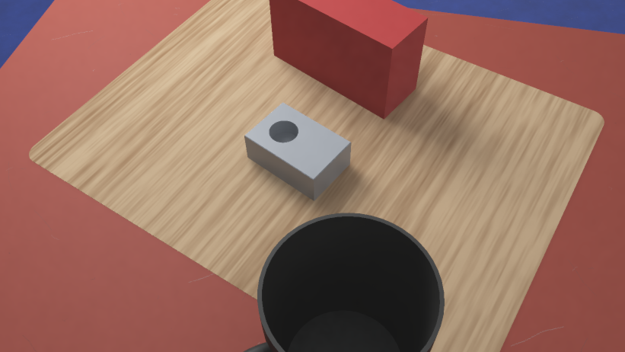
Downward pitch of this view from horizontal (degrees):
53
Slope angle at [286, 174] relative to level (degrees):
90
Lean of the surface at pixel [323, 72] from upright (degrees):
0
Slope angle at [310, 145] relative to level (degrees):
0
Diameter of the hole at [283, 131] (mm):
23
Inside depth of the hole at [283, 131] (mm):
14
